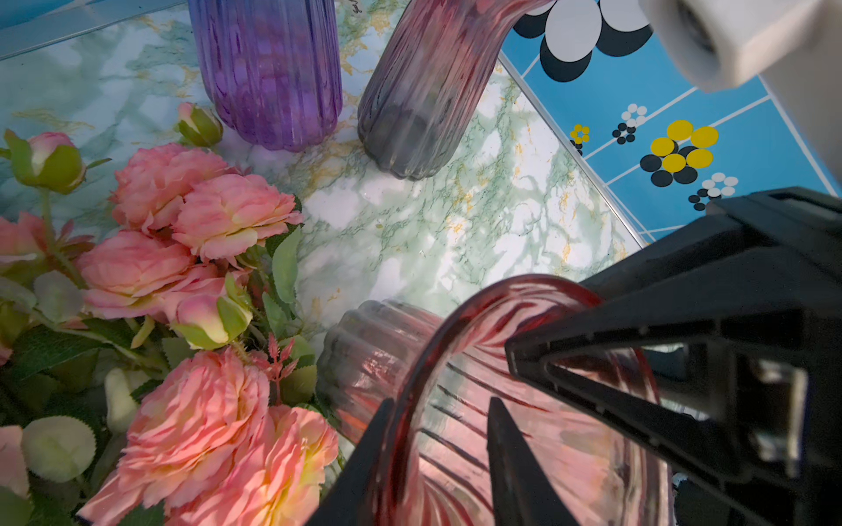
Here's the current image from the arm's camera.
Ignoring sideways offset, the grey vase at column 424, row 99 is ahead of the fingertips along the tool axis by 19 centimeters.
Along where the gripper points, the separation between its tips and the purple vase at column 268, row 73 is 17 centimeters.
The side-to-side move that centers the gripper on the purple vase at column 268, row 73 is 12 centimeters to the left.
